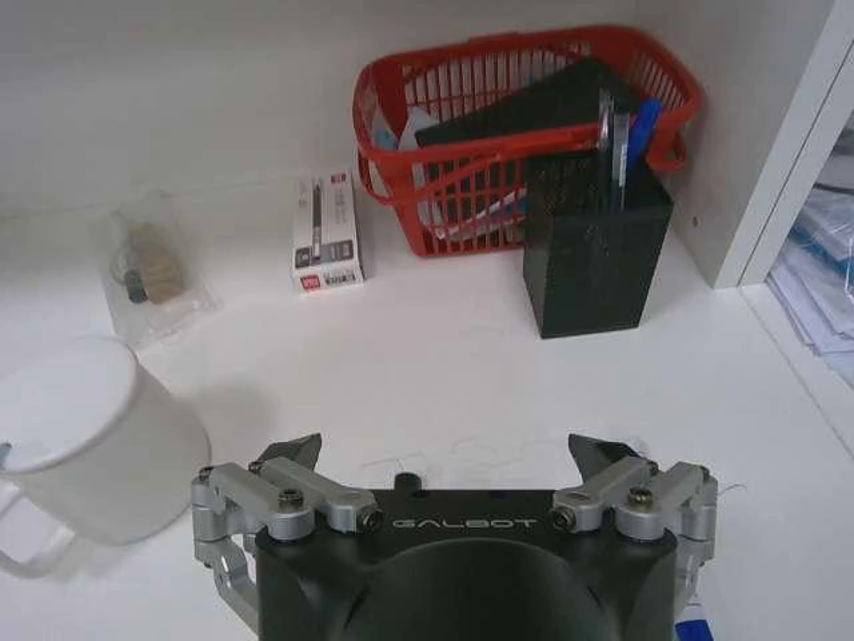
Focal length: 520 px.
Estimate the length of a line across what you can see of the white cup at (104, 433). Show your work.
Real span ≈ 12.0 cm
Endpoints: (104, 338), (104, 542)
Span in the image = 542 - 338 = 204 px
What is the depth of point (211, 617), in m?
0.281
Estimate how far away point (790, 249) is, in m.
0.389
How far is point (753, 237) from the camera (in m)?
0.357
